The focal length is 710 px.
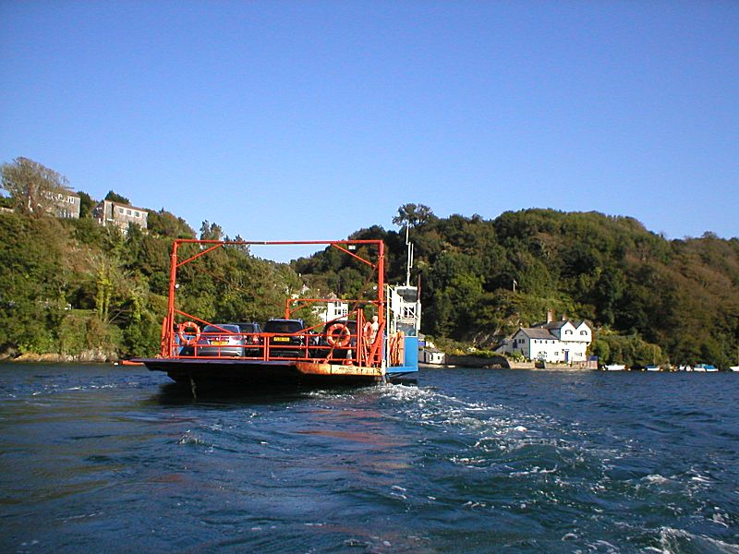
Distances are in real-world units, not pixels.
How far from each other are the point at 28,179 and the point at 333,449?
224 feet

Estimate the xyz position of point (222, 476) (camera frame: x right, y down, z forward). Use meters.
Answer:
(-1.67, 2.26, 8.02)

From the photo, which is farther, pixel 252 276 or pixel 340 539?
pixel 252 276

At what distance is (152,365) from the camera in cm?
1838

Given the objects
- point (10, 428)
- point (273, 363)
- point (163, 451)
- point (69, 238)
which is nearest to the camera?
point (163, 451)

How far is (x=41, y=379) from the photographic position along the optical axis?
966 inches

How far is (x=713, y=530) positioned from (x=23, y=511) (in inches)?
251

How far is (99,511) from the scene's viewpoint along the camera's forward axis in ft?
20.9

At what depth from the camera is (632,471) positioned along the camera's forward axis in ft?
30.7

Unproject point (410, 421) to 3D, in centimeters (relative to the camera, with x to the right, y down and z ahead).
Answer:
(81, 283, 1389)

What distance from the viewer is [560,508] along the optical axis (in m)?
7.14

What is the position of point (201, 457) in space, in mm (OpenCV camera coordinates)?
(-2172, 2339, 9180)

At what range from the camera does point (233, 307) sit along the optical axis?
63.0 metres

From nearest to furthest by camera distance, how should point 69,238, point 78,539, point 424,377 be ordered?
point 78,539, point 424,377, point 69,238

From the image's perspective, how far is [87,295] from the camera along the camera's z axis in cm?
5728

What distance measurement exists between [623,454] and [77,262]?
2258 inches

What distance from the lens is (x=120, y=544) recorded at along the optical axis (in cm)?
556

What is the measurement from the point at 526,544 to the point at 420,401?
12757 mm

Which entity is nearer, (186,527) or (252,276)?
(186,527)

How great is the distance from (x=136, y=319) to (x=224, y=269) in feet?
43.0

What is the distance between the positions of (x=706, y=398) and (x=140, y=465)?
25859mm

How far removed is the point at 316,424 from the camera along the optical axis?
42.7 feet

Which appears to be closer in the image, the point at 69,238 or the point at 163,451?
the point at 163,451
